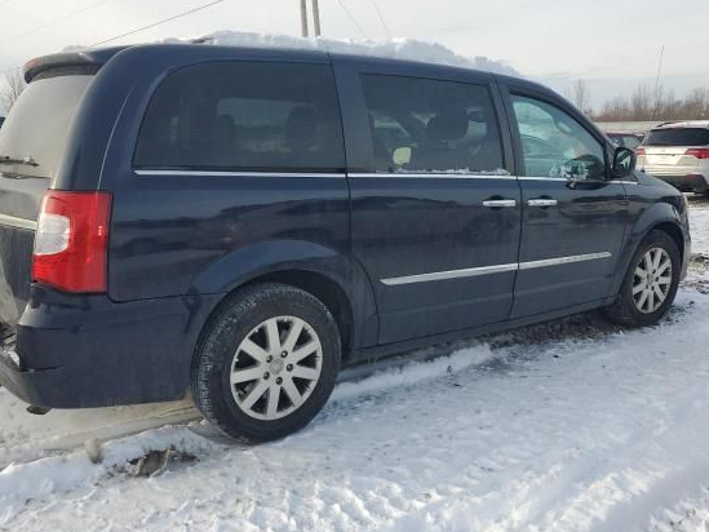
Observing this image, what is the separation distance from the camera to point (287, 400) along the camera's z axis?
3098mm

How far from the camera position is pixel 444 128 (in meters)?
3.68

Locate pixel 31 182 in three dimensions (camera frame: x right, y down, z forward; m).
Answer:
(-1.39, -0.36, 2.75)

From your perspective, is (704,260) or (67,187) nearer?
(67,187)

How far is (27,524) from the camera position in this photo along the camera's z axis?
2364 mm

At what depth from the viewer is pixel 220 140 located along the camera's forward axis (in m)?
2.84

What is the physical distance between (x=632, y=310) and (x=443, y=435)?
2465 mm

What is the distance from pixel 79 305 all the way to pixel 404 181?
1.72 metres

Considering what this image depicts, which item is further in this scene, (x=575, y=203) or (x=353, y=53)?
(x=575, y=203)

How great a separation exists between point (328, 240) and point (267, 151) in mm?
510

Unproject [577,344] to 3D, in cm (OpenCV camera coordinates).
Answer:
(156, 55, 457)

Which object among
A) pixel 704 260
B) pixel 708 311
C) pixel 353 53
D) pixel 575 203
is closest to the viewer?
pixel 353 53

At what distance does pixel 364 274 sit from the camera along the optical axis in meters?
3.29

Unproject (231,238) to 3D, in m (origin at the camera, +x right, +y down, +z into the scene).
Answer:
(-0.54, -0.12, 2.81)

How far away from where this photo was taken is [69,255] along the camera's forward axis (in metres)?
2.49

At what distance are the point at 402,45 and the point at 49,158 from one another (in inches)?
85.4

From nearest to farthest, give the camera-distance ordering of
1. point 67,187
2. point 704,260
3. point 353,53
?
point 67,187 < point 353,53 < point 704,260

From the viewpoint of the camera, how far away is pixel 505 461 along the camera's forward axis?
2852 millimetres

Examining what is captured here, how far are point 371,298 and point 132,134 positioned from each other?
4.64 ft

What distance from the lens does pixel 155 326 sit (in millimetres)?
2661

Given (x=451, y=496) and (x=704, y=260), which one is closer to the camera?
(x=451, y=496)

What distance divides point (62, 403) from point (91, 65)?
4.80ft

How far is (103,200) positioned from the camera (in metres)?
2.51
